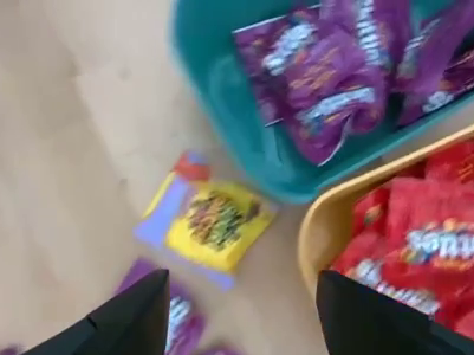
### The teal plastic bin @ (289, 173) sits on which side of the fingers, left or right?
The teal plastic bin @ (289, 173)? right.

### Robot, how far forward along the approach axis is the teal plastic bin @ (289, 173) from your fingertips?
Close to 7.1 in.

